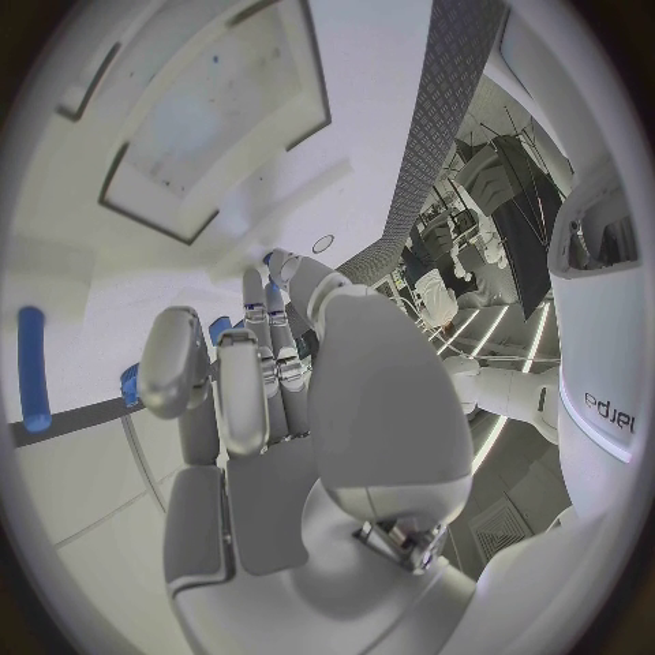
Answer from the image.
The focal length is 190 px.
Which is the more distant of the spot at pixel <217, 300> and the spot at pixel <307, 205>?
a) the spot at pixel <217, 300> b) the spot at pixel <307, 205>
a) the spot at pixel <217, 300>
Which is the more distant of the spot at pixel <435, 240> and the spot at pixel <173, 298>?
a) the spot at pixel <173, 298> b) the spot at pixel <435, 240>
b) the spot at pixel <435, 240>
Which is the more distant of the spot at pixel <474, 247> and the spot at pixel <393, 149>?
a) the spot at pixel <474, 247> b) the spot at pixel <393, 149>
a) the spot at pixel <474, 247>
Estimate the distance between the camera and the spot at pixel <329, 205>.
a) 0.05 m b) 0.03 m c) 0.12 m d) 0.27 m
c) 0.12 m
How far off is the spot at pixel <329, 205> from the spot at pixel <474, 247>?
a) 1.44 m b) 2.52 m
b) 2.52 m
